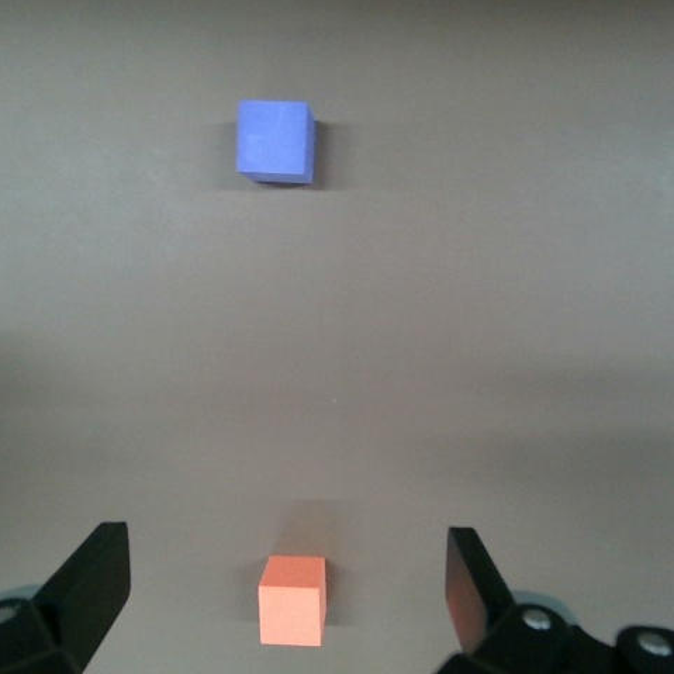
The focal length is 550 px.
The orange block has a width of 0.068m.
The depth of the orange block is 0.528m.
